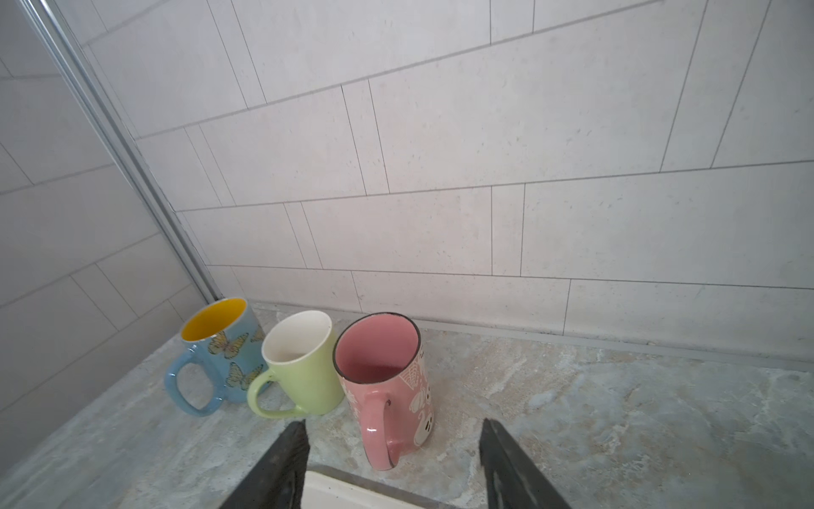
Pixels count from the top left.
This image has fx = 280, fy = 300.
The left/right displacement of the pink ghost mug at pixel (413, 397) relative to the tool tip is 2.3 cm to the right.
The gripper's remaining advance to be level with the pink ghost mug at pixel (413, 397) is 12.8 cm.
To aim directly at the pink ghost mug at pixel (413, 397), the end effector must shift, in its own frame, down.
